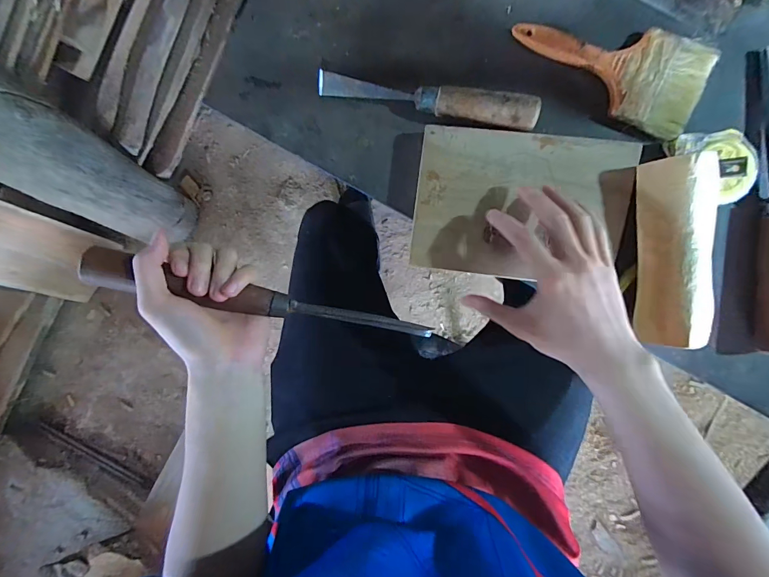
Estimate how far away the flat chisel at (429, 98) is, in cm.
37.6
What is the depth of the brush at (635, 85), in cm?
36.9
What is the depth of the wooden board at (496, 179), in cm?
37.3
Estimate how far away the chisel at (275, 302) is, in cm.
32.5
